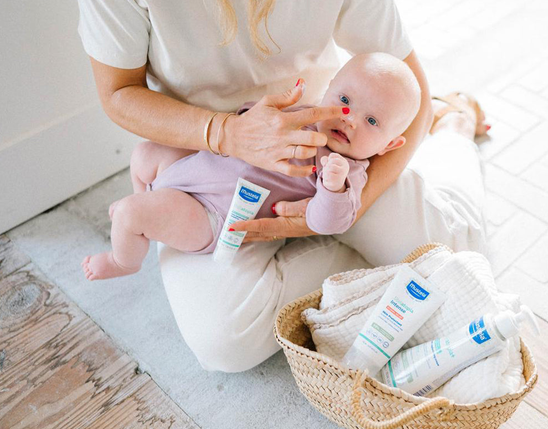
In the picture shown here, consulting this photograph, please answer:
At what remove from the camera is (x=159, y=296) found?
1443mm

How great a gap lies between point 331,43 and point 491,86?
934 millimetres

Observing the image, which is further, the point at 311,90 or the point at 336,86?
the point at 311,90

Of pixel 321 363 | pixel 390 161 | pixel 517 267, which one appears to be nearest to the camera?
pixel 321 363

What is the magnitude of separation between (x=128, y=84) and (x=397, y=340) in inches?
28.6

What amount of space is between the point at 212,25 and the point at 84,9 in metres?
0.24

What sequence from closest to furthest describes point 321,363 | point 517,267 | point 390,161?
point 321,363
point 390,161
point 517,267

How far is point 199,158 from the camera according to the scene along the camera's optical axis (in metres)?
1.22

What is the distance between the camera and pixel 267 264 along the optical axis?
126 cm

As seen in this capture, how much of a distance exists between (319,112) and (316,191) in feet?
0.72

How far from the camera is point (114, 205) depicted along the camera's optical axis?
134 centimetres

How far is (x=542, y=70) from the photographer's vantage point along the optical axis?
2077 millimetres

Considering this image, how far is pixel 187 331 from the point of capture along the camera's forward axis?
4.03ft

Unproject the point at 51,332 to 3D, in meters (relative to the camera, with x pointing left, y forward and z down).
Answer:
(0.51, 1.36, 0.27)

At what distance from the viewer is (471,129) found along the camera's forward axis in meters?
1.69

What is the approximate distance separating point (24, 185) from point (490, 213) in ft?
4.15

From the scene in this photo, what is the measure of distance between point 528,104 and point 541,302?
0.83 meters

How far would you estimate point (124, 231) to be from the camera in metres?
1.22

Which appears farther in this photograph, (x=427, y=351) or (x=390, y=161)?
(x=390, y=161)

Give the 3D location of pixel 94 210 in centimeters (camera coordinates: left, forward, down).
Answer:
(50, 165, -1)

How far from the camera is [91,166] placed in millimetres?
1693

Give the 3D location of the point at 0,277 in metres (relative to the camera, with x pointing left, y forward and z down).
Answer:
(0.69, 1.48, 0.16)

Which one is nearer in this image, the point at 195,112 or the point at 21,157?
the point at 195,112
